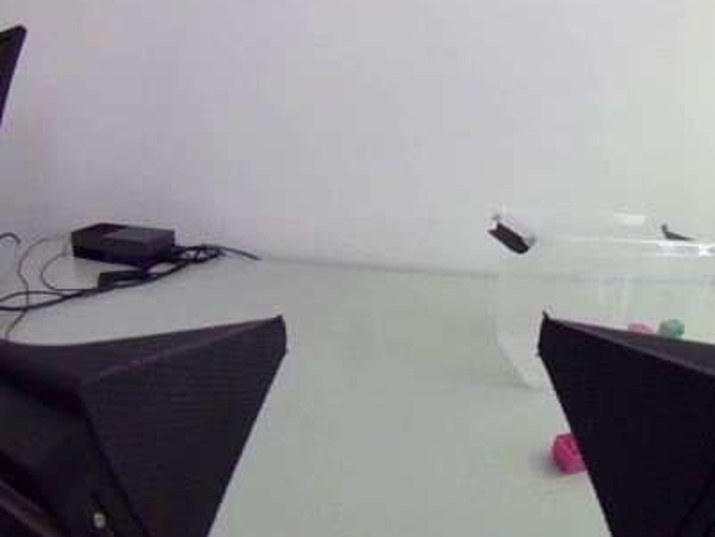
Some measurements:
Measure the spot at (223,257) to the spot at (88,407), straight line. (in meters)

0.842

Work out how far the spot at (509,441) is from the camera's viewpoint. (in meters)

0.329

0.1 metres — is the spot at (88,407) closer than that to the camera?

yes

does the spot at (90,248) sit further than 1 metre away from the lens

no

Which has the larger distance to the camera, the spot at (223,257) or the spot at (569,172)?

spot at (223,257)

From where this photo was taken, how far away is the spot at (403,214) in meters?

0.788

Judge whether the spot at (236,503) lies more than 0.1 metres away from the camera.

yes

